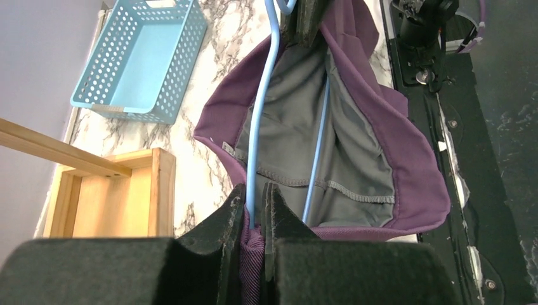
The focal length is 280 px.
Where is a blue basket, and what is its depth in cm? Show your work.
Pixel: (131, 87)
Edges: (98, 40), (191, 72)
Apparent span = sqrt((191 - 98)^2 + (72 - 40)^2) = 98 px
Real span ≈ 22.9 cm
Depth = focal length * real span / apparent span = 280 * 22.9 / 98 = 65.4 cm
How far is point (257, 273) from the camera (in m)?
0.085
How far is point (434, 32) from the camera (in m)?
0.459
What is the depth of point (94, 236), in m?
0.530
